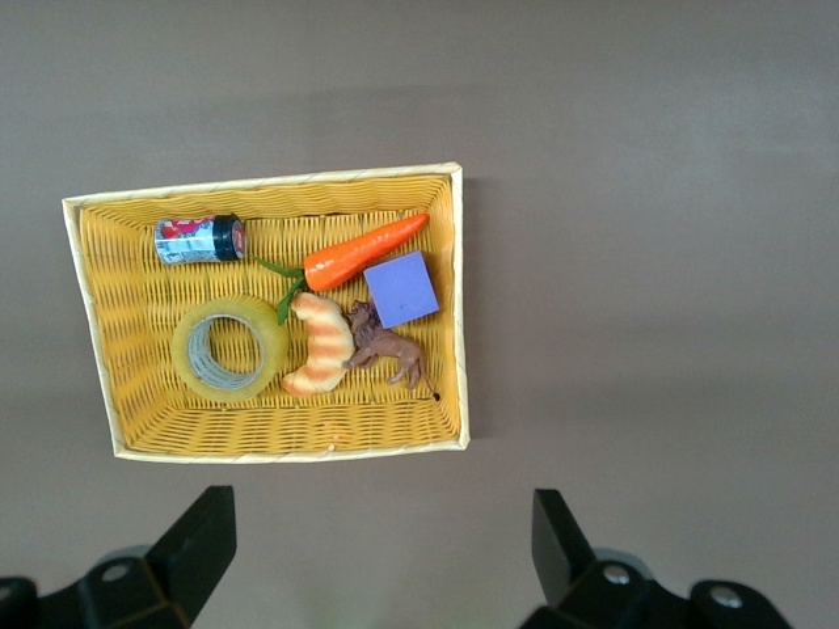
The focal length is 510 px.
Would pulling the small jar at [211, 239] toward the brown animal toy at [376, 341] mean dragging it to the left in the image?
no

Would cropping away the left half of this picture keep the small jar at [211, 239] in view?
no

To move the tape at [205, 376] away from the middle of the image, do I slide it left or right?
left

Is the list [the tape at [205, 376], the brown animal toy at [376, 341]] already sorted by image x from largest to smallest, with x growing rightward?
no

